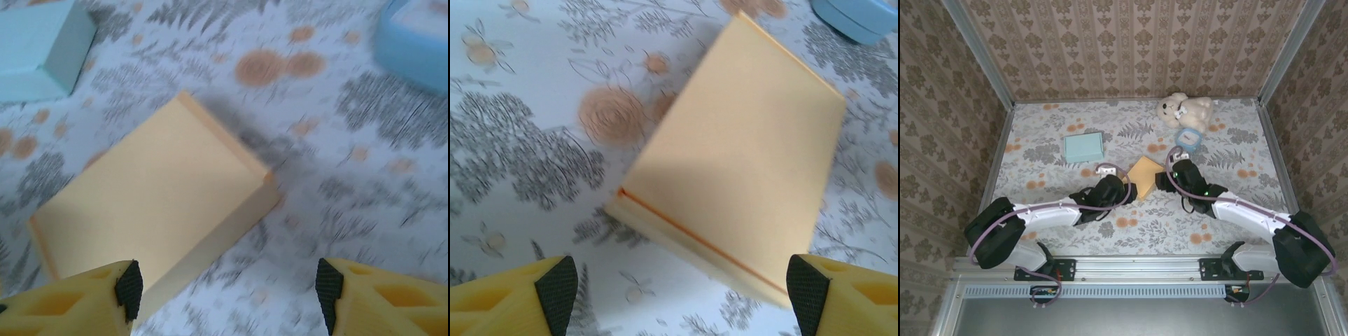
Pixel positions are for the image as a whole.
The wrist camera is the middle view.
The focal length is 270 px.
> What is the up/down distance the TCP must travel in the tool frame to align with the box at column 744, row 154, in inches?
0.6 in up
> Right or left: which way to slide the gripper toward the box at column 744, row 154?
Right
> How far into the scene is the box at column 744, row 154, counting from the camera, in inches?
5.8 in
